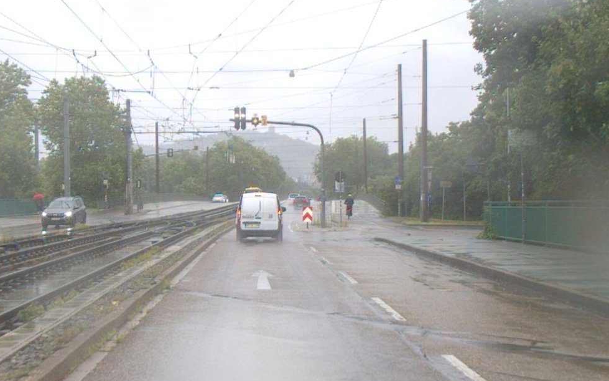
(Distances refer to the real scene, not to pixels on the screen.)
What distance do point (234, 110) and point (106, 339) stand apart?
142 feet

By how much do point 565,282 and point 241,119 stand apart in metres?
37.9

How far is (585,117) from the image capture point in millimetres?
28691

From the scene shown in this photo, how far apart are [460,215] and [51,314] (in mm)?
63751

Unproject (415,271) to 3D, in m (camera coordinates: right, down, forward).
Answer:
(2.46, 1.70, 22.20)

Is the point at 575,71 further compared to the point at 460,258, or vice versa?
the point at 575,71

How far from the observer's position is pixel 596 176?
95.2 feet

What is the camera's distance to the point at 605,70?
28566mm

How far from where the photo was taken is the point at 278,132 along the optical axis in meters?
52.1

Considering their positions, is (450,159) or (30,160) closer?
(450,159)

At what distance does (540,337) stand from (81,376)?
5.31m

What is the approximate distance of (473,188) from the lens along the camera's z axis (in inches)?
2769

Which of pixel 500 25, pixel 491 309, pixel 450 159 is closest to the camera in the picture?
pixel 491 309

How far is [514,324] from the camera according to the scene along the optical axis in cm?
1277

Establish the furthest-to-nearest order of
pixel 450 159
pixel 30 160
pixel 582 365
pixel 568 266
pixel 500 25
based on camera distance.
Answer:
pixel 30 160
pixel 450 159
pixel 500 25
pixel 568 266
pixel 582 365

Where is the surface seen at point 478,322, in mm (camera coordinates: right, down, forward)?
(2204, 1602, 12773)

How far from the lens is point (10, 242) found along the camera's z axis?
34.3m

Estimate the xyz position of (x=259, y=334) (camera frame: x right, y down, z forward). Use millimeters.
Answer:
(-507, 1559, 11388)

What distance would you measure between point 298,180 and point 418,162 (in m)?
24.4

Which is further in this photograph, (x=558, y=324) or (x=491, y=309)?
(x=491, y=309)

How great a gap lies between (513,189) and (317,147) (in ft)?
52.4

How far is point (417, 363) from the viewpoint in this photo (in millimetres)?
9611

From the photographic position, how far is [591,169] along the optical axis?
2853 centimetres
